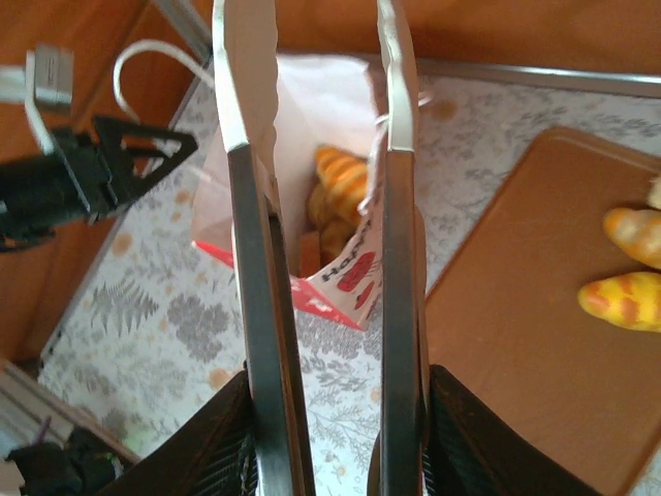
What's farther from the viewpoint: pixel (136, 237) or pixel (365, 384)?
Pixel (136, 237) is more distant.
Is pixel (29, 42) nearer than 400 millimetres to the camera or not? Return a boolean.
False
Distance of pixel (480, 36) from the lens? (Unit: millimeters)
586 millimetres or so.
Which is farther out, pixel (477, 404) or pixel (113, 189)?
Pixel (113, 189) lies farther out.
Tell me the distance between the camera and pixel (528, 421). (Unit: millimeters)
It's roughly 435 millimetres from the lens.
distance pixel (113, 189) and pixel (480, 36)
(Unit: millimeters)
The distance is about 550 millimetres.
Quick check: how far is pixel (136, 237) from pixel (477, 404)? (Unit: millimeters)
760 millimetres or so.
